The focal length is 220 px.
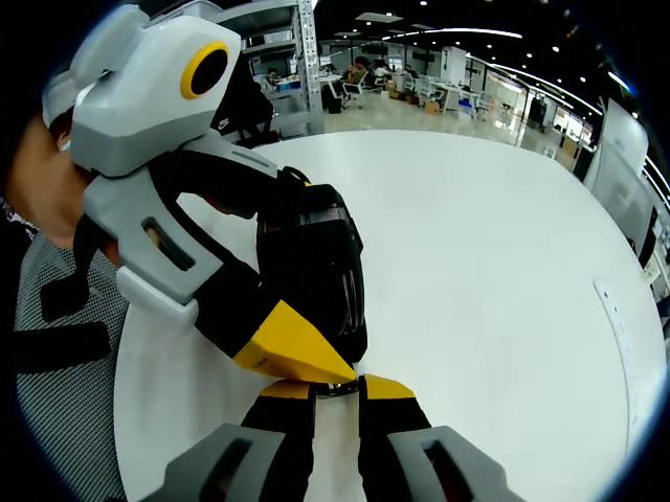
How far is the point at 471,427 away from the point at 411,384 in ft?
0.181

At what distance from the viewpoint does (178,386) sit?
0.121 m

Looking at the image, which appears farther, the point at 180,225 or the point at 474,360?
the point at 474,360

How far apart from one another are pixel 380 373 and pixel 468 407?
0.218ft

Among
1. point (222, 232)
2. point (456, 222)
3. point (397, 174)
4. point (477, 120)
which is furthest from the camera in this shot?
point (477, 120)

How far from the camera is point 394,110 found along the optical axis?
3.137 metres

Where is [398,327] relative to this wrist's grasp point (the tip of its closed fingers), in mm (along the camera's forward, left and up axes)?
(20, -37, 19)

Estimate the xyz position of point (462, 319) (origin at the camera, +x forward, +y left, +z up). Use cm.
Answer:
(14.2, -9.2, -3.9)

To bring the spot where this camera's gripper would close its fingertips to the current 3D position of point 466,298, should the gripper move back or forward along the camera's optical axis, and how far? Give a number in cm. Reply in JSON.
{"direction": "forward", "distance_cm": 2.6}

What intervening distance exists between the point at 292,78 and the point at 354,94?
1946mm

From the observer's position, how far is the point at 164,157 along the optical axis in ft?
0.265

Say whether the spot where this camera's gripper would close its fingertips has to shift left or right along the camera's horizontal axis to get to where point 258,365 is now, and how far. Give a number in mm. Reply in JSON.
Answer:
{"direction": "left", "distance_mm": 34}

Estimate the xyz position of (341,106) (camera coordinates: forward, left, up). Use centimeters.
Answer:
(328.2, -6.4, 293.1)

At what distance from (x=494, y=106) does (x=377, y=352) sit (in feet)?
18.041

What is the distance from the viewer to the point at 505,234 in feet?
0.618

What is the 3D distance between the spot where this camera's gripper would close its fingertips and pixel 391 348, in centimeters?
3.4

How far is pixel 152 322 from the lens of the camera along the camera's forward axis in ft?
0.514

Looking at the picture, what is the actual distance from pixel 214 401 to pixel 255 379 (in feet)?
0.128

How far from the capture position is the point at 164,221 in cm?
6.4

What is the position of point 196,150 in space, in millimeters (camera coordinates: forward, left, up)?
(98, 84, 69)

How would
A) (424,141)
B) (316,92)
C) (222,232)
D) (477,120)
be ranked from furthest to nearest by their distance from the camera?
(477,120) > (316,92) > (424,141) > (222,232)

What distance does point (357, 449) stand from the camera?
0.098m

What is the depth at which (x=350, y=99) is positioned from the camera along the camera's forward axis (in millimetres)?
3521

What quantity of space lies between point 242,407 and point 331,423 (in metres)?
0.061

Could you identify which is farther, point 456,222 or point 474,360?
point 456,222

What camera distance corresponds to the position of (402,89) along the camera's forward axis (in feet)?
11.161

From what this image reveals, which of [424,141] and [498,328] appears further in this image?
[424,141]
